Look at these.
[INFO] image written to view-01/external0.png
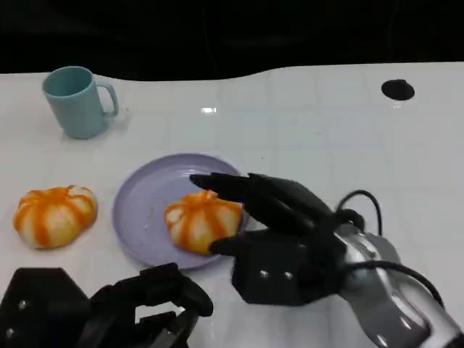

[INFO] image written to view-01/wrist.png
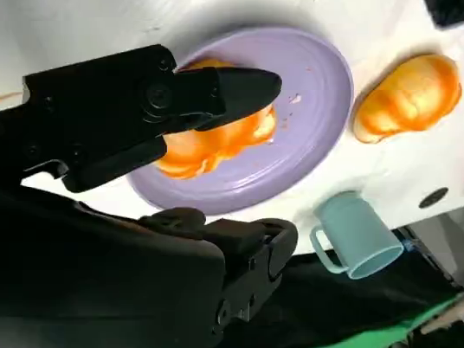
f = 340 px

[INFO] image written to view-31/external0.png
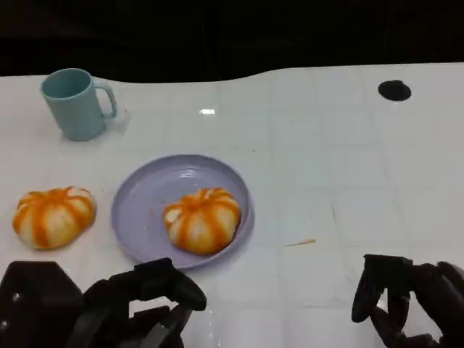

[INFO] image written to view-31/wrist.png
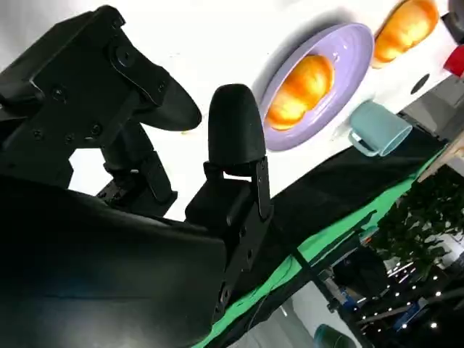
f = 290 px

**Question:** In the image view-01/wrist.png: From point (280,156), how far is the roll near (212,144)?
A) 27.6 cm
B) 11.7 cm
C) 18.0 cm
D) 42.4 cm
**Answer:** B

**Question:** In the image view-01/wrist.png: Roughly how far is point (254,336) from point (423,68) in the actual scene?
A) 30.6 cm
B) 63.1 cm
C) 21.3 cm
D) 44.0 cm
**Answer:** B

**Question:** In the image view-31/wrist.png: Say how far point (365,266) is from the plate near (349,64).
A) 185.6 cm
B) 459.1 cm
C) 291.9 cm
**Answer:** C

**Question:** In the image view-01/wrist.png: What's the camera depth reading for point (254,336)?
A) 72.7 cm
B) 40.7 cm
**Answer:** A

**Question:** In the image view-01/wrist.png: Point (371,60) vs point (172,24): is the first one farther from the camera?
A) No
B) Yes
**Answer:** B

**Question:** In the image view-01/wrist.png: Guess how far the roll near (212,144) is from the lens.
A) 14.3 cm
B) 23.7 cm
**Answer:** B

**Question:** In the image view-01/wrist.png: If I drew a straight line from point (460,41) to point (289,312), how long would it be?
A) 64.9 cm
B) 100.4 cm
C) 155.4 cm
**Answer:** A

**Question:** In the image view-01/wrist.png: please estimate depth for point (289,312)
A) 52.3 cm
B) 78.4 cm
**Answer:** B

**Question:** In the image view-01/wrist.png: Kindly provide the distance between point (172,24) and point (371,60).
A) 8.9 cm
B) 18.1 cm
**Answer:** B

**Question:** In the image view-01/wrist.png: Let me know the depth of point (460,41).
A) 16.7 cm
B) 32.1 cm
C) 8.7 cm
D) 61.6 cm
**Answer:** B

